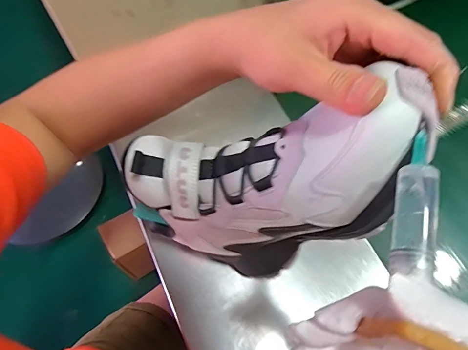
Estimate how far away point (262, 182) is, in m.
0.208
